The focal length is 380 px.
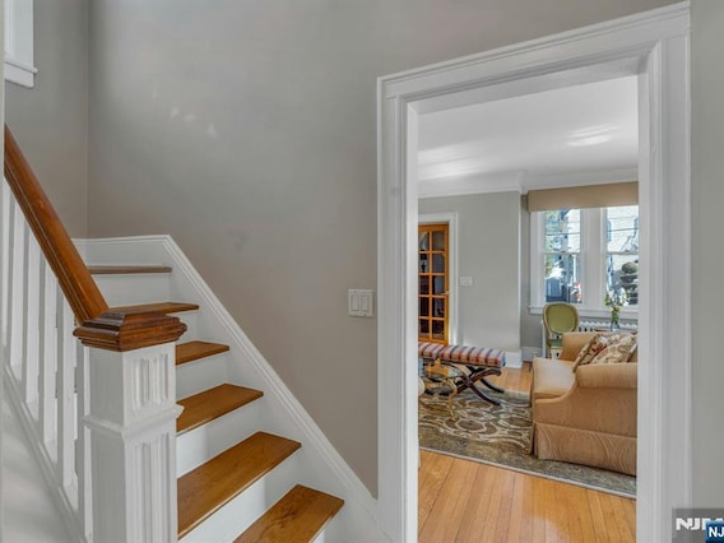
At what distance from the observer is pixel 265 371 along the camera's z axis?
182 cm

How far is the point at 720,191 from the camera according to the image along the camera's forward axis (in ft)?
3.34

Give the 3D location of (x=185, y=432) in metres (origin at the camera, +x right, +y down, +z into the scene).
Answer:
(-0.67, 0.61, 1.39)

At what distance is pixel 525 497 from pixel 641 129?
1999 millimetres

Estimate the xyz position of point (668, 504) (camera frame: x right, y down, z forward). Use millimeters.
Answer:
(930, 708, 1185)

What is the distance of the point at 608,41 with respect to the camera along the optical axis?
48.4 inches

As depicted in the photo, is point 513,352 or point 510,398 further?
point 513,352

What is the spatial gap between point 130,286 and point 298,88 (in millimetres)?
1309

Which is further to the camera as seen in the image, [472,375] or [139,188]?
[472,375]

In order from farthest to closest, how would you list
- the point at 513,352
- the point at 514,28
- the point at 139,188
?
the point at 513,352 > the point at 139,188 > the point at 514,28

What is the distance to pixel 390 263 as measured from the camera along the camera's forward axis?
59.9 inches

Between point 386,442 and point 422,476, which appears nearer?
point 386,442

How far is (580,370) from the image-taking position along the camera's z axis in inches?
97.1

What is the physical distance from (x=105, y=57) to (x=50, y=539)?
2683 mm

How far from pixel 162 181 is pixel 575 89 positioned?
2818 mm

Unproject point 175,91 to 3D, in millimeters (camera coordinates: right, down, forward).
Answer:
(-1077, -1038, 2113)

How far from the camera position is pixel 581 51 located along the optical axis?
49.6 inches

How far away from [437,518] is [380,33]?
7.77ft

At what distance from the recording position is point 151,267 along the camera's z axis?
210 centimetres

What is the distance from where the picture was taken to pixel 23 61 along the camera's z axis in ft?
7.08

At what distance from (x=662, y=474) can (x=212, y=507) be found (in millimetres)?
1434

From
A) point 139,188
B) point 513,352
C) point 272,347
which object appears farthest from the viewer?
point 513,352

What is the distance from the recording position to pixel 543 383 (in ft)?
9.25
